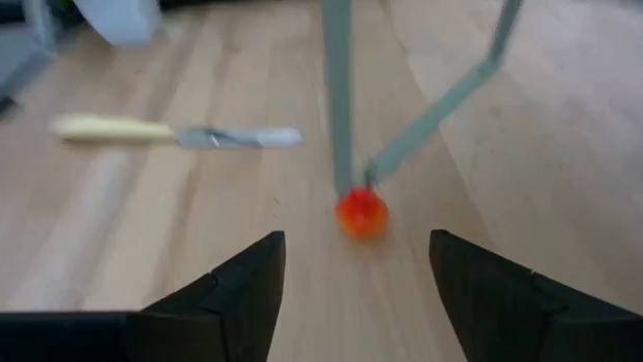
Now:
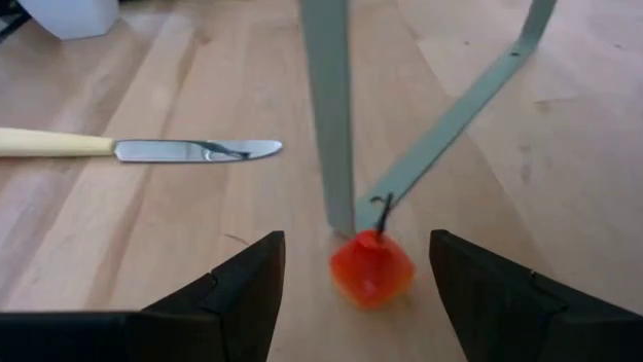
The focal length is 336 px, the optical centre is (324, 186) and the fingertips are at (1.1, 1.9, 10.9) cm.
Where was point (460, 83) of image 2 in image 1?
[436, 92]
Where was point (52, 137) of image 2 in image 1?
[126, 126]
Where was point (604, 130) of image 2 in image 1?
[537, 130]
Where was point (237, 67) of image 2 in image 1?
[262, 74]
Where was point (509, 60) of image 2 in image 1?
[475, 75]
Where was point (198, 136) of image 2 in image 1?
[236, 125]
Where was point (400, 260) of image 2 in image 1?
[381, 206]
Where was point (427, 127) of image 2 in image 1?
[409, 123]
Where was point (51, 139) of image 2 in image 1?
[126, 127]
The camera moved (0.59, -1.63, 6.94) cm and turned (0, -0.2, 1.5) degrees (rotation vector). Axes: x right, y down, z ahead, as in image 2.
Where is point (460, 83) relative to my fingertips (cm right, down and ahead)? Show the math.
In image 1: (436, 92)
Lens distortion: small
Corrected for the turn = (436, 92) rotated by (0, 0.2, -1.5) degrees = (435, 89)
Shift in x = 435 - 460 = -25 px
Pixels from centre = 435 - 324 = 111 px
Depth = (focal length * move right - pixels from centre * move ahead) / shift = (336 * 0.59 - 111 * 6.94) / (-25) = (198.24 - 770.34) / (-25) = -572.1 / (-25) = 22.9 cm
Right of the camera = (x - centre x) * depth / focal length = (460 - 324) * 22.9 / 336 = 9.3 cm
Down from the camera = (y - centre y) * depth / focal length = (83 - 186) * 22.9 / 336 = -7.0 cm
From the fingertips = (right, down, depth) - fingertips = (9.3, -7.0, 22.9) - (1.1, 1.9, 10.9) = (8.2, -8.9, 12.0) cm
Would the fingertips close on that exact spot? no
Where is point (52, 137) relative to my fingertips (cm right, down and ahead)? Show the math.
In image 1: (126, 126)
Lens distortion: small
Corrected for the turn = (126, 126) rotated by (0, 0.2, -1.5) degrees = (126, 131)
Shift in x = 126 - 52 = 74 px
Pixels from centre = 126 - 324 = -198 px
Depth = (focal length * move right - pixels from centre * move ahead) / shift = (336 * 0.59 - (-198) * 6.94) / 74 = (198.24 - (-1374.12)) / 74 = 1572.36 / 74 = 21.2 cm
Right of the camera: about -17.4 cm
Down from the camera: about -3.2 cm
From the fingertips = (right, down, depth) - fingertips = (-17.4, -3.2, 21.2) - (1.1, 1.9, 10.9) = (-18.5, -5.1, 10.3) cm
Would the fingertips close on that exact spot? no
